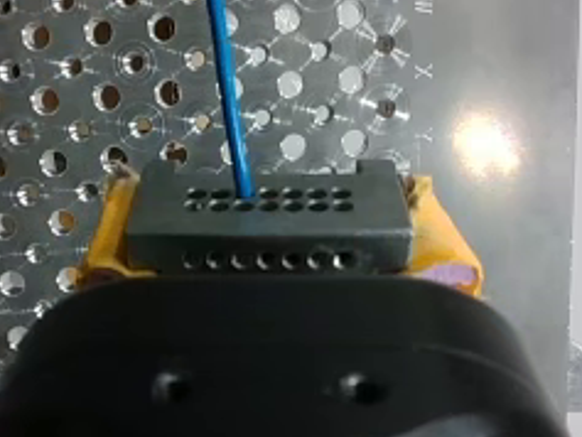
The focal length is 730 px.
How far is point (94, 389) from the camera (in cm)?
7.8
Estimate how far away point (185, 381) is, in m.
0.079
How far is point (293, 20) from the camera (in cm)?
23.4
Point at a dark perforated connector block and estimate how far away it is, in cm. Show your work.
Position in the image: (322, 224)
Opposite edges: (131, 218), (406, 215)
Span in pixels = sqrt((406 - 131)**2 + (218 - 215)**2) = 275 px
True span ~ 4.6 cm
Depth = focal length * true span / span in pixels = 730 * 4.6 / 275 = 12.2 cm
